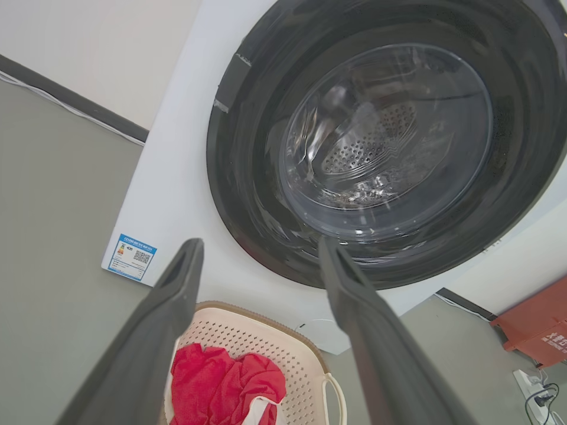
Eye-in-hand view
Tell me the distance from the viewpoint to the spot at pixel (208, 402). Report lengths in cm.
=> 48.9
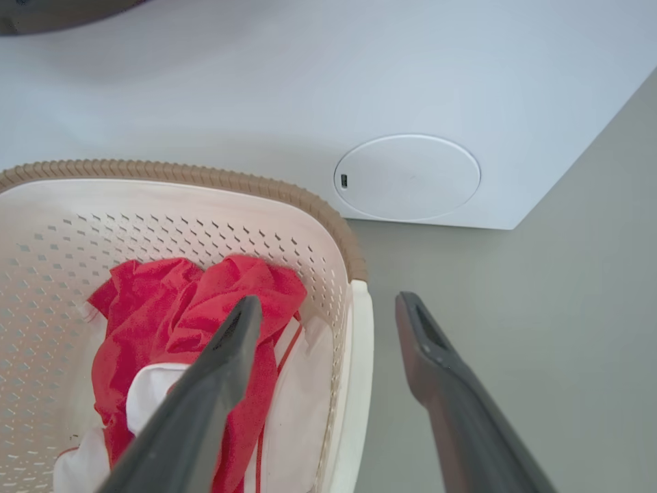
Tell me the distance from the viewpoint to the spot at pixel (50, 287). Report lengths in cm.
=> 26.5
